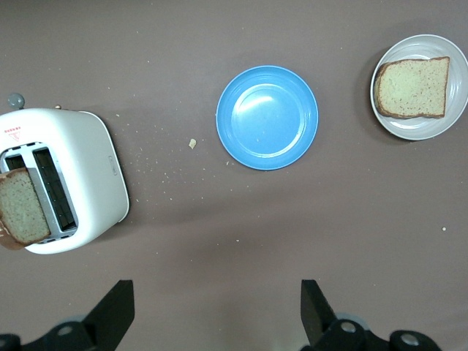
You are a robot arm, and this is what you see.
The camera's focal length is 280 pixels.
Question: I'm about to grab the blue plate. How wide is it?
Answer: 19.9 centimeters

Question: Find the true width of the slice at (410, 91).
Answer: 13.7 centimeters

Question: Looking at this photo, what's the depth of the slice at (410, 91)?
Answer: 54.7 centimeters

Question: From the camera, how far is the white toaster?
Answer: 41.3 centimeters

